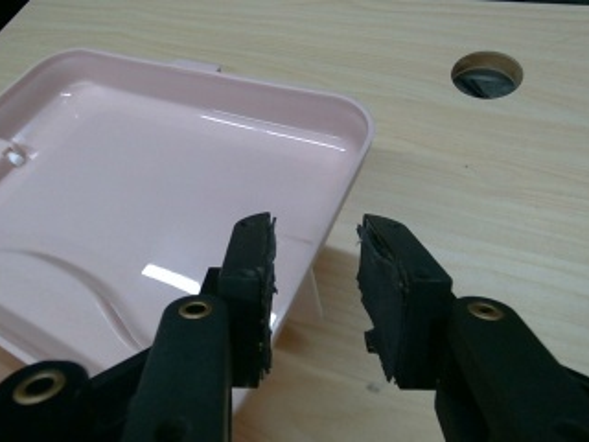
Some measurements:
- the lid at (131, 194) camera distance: 20.6 centimeters.
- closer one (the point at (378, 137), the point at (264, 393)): The point at (264, 393).
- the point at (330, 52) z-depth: 34.8 centimeters.
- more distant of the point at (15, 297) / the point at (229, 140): The point at (229, 140).
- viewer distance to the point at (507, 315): 6.9 centimeters.
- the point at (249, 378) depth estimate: 7.8 centimeters.
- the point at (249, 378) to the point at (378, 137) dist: 24.8 centimeters.
